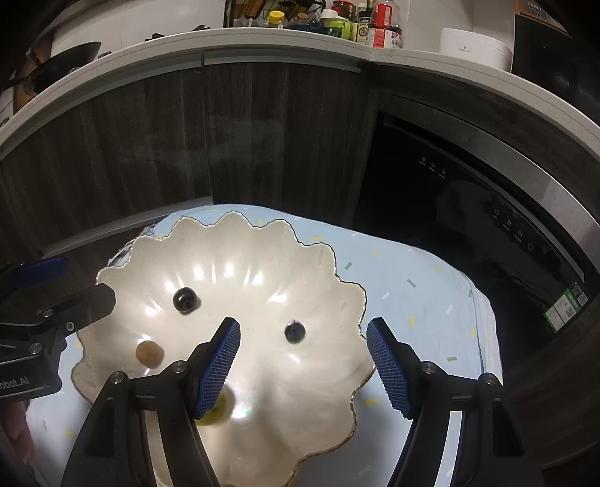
> Tell me the distance between the point at column 272, row 244 and the point at column 422, row 433.
Options: 239 mm | 105 mm | 361 mm | 159 mm
239 mm
> Depth-wise, which is further back, the point at column 162, row 337 or the point at column 271, row 441?
Options: the point at column 162, row 337 | the point at column 271, row 441
the point at column 162, row 337
> From the point at column 136, row 344, how far is the point at column 482, row 335?
Options: 213 mm | 420 mm
420 mm
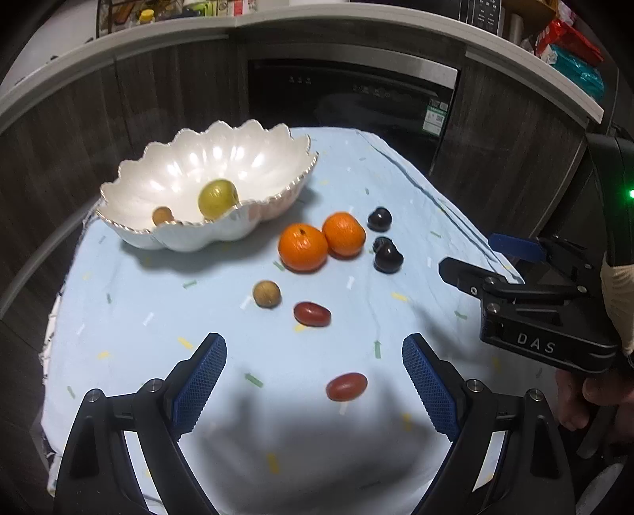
> Tell me the distance between the point at column 390, row 157 and the point at column 143, row 142.
Options: 295 mm | 147 mm | 1197 mm | 595 mm
595 mm
> Depth-wise, which is further back, the point at column 191, row 413 or the point at column 390, row 157?
Options: the point at column 390, row 157 | the point at column 191, row 413
the point at column 390, row 157
> From the point at column 314, row 77, how far is the point at column 310, row 233?
Options: 1315 mm | 533 mm | 2065 mm | 837 mm
533 mm
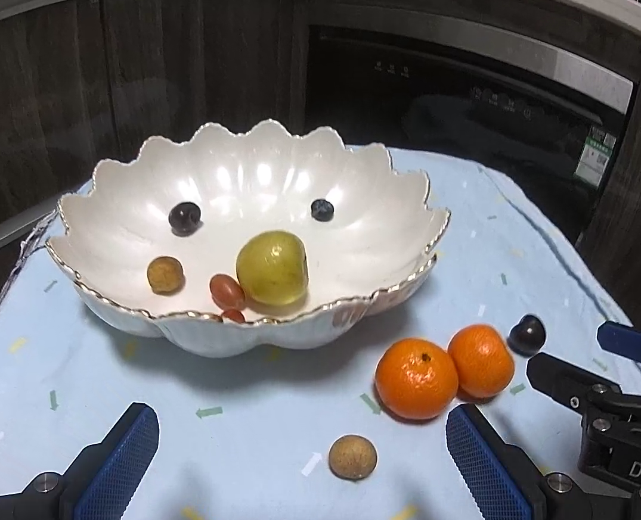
> Tell me the distance between the point at column 582, row 451 and the point at column 162, row 267.
Options: 52 mm | 87 mm | 250 mm | 148 mm
250 mm
> Depth-wise, which is further back, the point at column 230, row 502 or the point at column 18, row 232?
Options: the point at column 230, row 502 | the point at column 18, row 232
the point at column 18, row 232
> From the point at column 230, row 502, how far is the point at column 18, row 232?
Options: 977 mm | 540 mm
540 mm
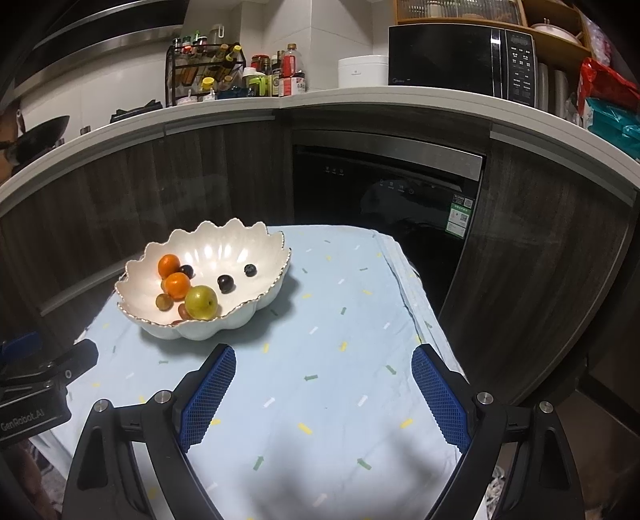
> Tell me the distance between the point at column 224, row 160 and the point at column 463, row 228.
Options: 1780 mm | 402 mm | 660 mm | 1084 mm
660 mm
> Depth-wise, which is further back, the point at column 335, row 141 or the point at column 408, row 141?
Options: the point at column 335, row 141 | the point at column 408, row 141
the point at column 335, row 141
> From the point at column 335, row 141, how far is the point at column 444, row 84?
Options: 350 mm | 218 mm
350 mm
